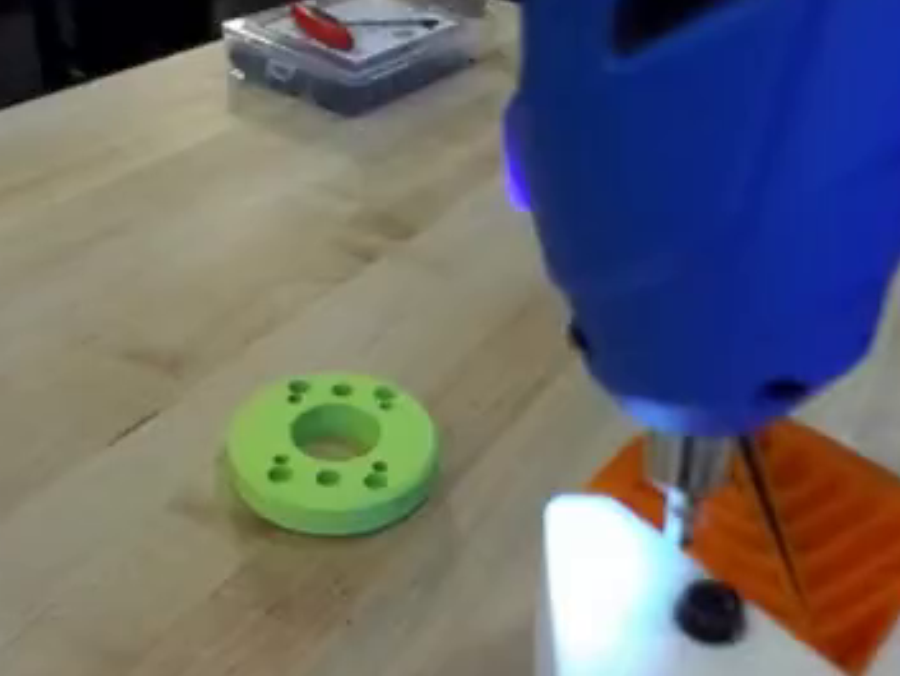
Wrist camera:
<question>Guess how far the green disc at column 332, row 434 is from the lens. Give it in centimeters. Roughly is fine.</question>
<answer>42 cm.</answer>
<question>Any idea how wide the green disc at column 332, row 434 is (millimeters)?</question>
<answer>87 mm.</answer>
